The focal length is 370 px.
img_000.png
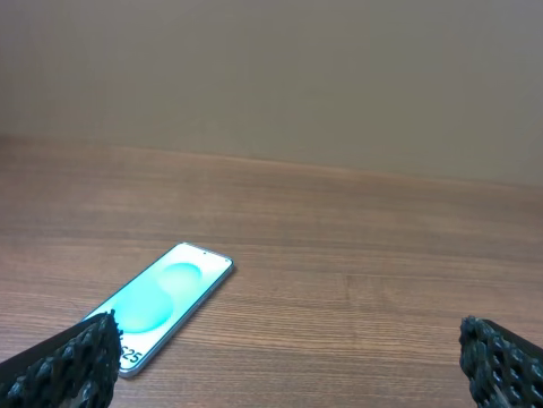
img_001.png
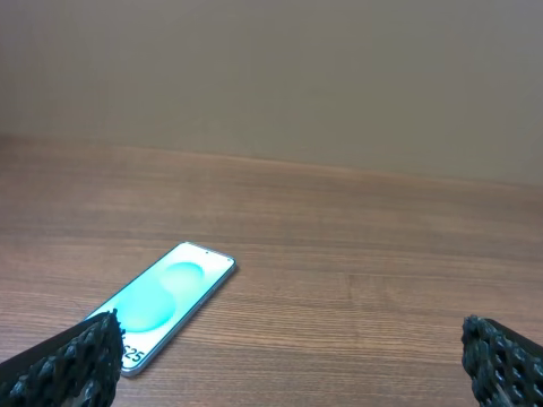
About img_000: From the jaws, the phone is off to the left as seen in the photo.
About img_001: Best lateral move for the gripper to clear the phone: right.
